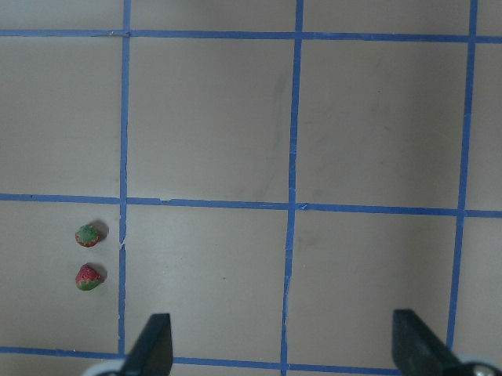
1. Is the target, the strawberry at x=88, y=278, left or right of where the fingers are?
Left
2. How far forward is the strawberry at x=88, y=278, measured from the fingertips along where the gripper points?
About 34.4 cm
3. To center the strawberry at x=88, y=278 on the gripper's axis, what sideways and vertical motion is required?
24.8 cm to the left, 10.6 cm down
